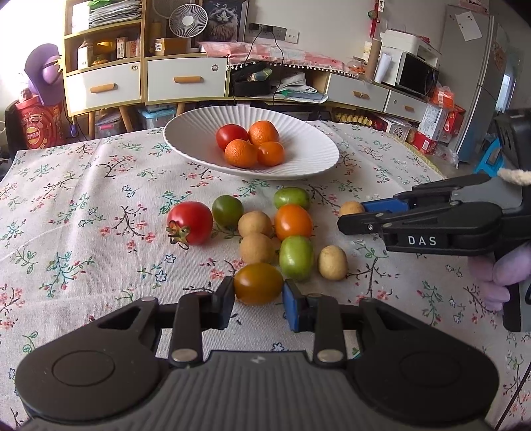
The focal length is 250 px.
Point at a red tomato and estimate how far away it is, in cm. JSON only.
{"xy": [190, 223], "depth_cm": 18.0}
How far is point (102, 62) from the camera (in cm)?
74.7
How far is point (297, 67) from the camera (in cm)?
109.2
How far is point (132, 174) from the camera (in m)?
0.253
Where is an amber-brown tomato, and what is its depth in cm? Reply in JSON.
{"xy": [258, 283], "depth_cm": 14.0}
